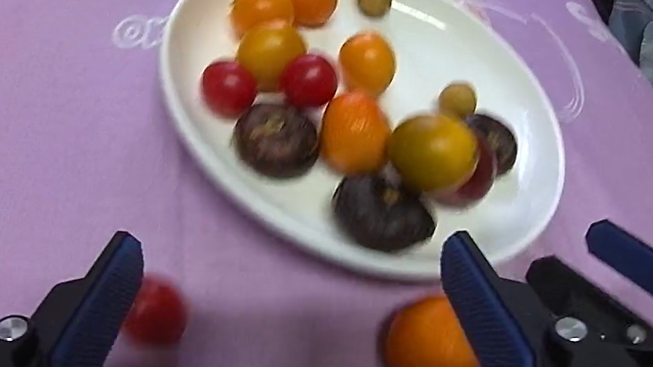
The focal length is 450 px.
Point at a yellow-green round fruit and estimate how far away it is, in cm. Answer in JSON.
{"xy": [433, 150], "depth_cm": 18.6}
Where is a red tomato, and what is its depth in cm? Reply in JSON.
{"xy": [307, 78], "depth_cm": 22.5}
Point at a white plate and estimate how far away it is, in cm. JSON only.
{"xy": [441, 42], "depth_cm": 32.9}
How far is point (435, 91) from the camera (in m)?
0.298
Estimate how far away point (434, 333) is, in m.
0.158
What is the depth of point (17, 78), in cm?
22.6
